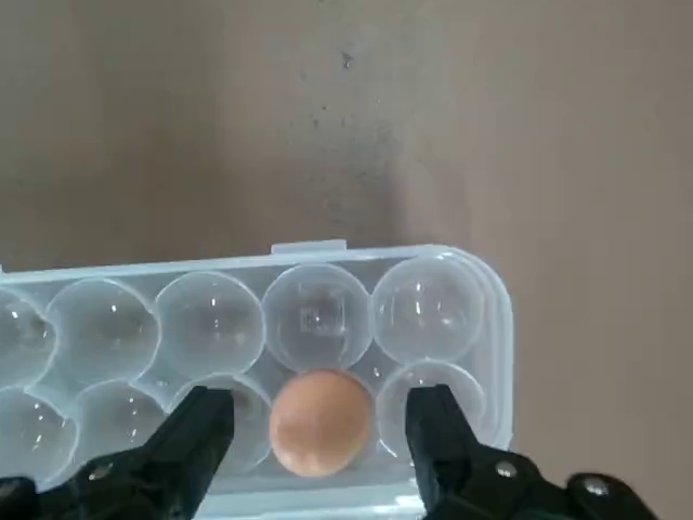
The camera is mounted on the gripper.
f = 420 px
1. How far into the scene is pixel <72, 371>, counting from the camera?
Approximately 19.1 cm
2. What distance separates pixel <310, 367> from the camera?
Approximately 19.0 cm
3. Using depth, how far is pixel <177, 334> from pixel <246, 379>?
Approximately 3.8 cm
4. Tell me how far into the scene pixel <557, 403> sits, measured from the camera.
Approximately 21.6 cm
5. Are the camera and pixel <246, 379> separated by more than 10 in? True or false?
False
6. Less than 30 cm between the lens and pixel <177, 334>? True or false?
True
